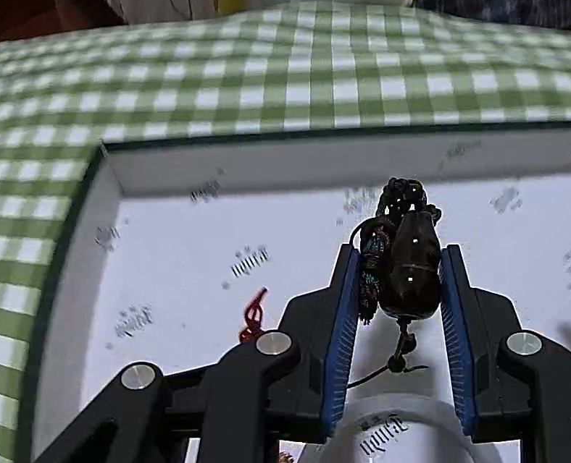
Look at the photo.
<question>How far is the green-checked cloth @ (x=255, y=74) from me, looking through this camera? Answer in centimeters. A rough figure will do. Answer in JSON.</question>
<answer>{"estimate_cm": 28}</answer>
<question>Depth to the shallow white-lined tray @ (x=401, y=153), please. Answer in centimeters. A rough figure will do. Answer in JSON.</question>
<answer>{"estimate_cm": 20}</answer>
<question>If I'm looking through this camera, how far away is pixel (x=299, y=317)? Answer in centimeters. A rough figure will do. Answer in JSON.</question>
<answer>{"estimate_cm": 10}</answer>
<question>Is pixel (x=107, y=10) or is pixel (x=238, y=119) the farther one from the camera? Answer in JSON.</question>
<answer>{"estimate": "pixel (x=107, y=10)"}</answer>
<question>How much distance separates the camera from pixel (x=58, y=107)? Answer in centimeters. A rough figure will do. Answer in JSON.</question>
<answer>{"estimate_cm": 28}</answer>
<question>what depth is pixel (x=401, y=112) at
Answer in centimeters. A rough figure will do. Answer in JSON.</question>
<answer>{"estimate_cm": 25}</answer>
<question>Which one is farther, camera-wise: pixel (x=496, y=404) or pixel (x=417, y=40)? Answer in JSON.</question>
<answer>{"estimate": "pixel (x=417, y=40)"}</answer>
